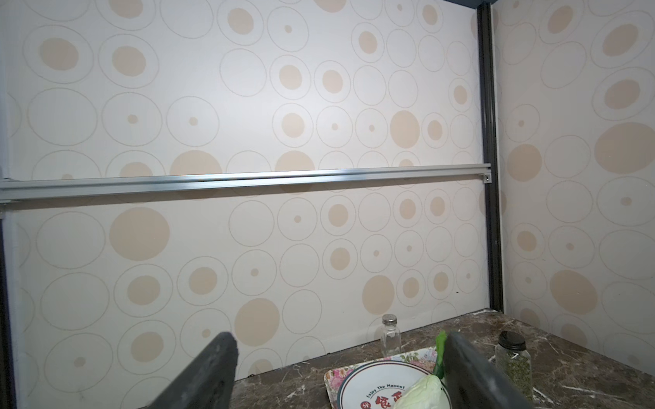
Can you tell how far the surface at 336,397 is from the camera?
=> Estimated at 48 centimetres.
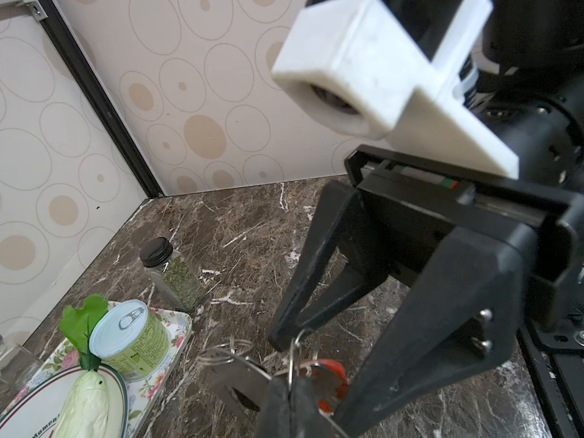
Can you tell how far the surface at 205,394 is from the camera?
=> Estimated at 35 centimetres.
